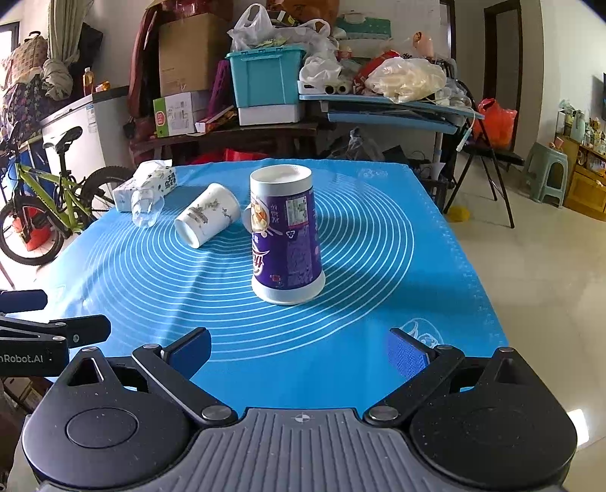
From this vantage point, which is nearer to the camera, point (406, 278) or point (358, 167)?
point (406, 278)

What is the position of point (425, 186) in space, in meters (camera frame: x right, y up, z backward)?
(0.551, 0.361, -1.154)

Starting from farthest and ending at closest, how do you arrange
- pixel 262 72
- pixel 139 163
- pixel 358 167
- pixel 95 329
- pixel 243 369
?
pixel 139 163 > pixel 262 72 > pixel 358 167 > pixel 243 369 > pixel 95 329

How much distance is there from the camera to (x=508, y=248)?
1.174m

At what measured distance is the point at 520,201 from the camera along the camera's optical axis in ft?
5.386

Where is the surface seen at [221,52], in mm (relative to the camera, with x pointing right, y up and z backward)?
(-389, 1014, -1018)

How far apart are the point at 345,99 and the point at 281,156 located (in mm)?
423

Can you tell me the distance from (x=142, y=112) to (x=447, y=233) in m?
1.511

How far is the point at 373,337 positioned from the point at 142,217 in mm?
398

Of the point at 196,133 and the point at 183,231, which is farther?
the point at 196,133

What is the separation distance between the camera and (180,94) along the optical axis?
102.7 centimetres

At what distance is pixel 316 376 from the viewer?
21.2 centimetres

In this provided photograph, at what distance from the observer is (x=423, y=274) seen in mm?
306

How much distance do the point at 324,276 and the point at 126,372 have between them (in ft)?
0.789

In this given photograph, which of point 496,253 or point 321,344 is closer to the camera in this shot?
point 321,344

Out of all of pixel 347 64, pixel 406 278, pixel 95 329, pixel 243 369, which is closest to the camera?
pixel 95 329

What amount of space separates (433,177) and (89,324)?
4.444ft

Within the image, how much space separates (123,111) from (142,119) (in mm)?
169

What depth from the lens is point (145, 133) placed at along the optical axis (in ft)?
4.002

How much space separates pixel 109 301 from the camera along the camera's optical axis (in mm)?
286

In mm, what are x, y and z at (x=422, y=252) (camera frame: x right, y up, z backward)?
(154, 18, -343)

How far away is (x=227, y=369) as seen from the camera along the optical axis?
218mm

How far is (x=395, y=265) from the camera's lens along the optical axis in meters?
0.324
